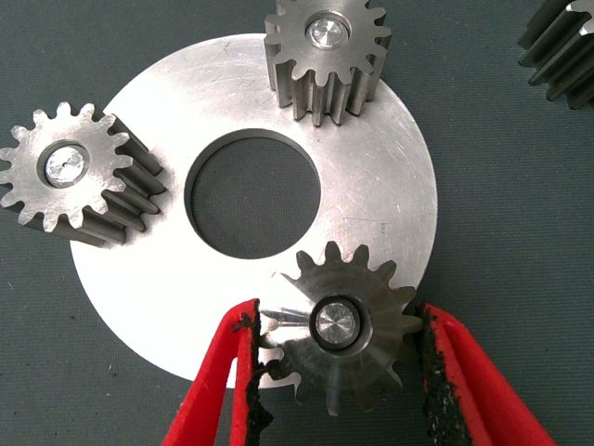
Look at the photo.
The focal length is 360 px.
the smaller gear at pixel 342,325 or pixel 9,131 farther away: pixel 9,131
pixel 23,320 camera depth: 5.1 inches
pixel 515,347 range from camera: 5.1 inches
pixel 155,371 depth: 5.0 inches
